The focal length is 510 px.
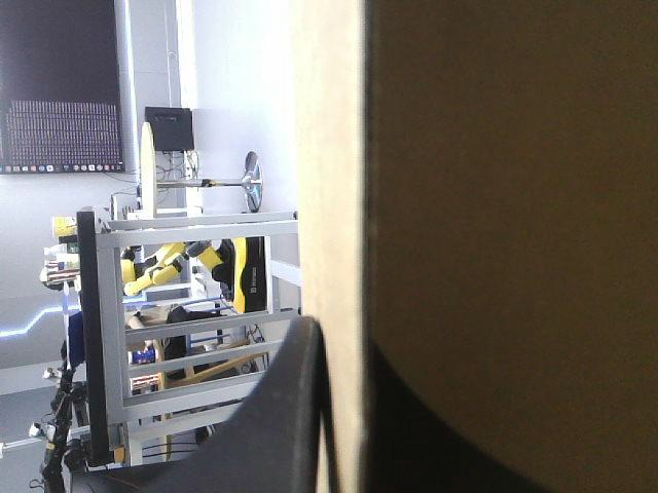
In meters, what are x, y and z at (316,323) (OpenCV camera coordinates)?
(-0.002, 0.023, 0.112)

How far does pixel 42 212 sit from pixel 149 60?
4.935 feet

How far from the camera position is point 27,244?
407.0cm

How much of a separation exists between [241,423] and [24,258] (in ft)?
15.243

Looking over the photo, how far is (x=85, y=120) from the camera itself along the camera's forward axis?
4195mm

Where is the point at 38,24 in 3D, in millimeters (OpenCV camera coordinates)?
(-2227, -1539, 3998)

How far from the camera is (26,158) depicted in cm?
402.7

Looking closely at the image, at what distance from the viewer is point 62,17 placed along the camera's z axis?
406.7 cm

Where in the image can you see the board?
(334,154)

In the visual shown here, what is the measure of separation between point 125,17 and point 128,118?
2.694 feet

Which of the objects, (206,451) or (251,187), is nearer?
(206,451)

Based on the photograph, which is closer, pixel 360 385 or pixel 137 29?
pixel 360 385

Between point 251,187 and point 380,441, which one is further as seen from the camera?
point 251,187

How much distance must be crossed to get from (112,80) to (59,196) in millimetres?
1051

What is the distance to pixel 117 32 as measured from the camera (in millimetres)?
4262

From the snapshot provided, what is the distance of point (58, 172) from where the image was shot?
4129 mm

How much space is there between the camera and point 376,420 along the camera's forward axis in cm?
7.5

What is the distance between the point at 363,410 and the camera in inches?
3.07
